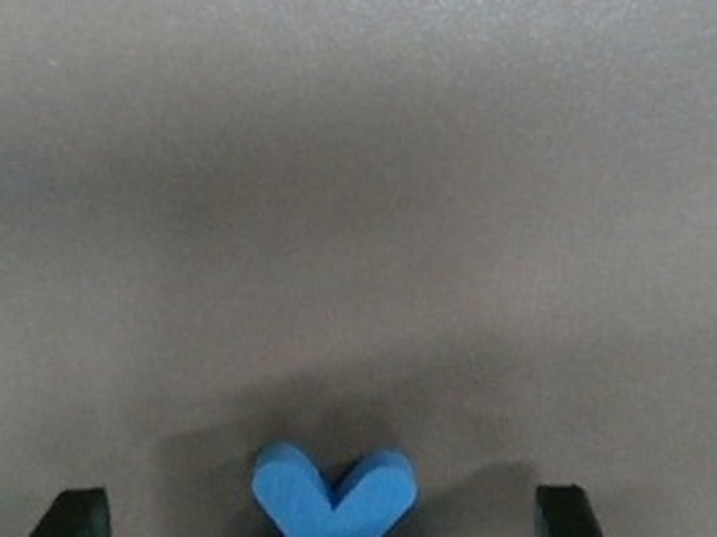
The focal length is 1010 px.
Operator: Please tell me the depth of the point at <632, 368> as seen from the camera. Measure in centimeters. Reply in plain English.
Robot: The camera is separated from the point at <632, 368> by 16.5 cm.
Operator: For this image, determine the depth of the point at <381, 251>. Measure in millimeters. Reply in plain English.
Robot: The point at <381, 251> has a depth from the camera of 162 mm.
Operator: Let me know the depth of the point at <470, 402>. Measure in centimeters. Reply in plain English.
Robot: The point at <470, 402> lies at roughly 16.6 cm from the camera.
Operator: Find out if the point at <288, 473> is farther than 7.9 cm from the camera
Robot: Yes
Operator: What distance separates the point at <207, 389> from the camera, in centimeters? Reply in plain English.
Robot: The depth of the point at <207, 389> is 16.7 cm.
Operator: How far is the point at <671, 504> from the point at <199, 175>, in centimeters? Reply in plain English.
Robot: A string stretched from the point at <671, 504> to the point at <199, 175> would measure 9.4 cm.
